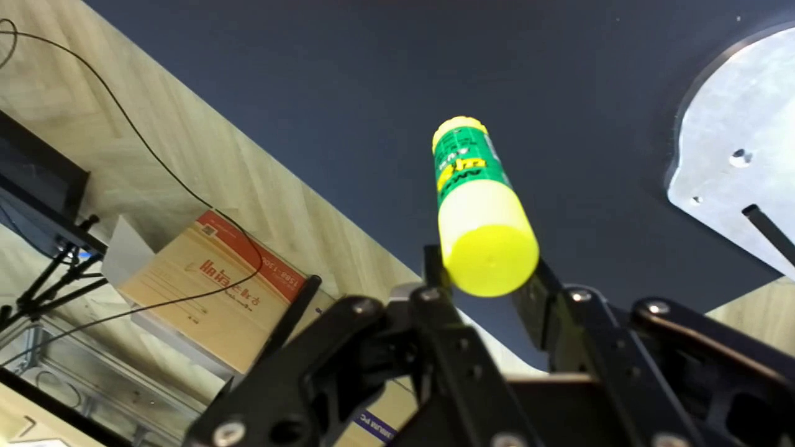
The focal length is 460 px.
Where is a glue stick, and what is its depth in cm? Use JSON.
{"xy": [487, 249], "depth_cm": 14.1}
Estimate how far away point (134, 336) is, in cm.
231.5
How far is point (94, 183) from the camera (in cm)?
167.3
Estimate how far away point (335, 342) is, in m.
0.10
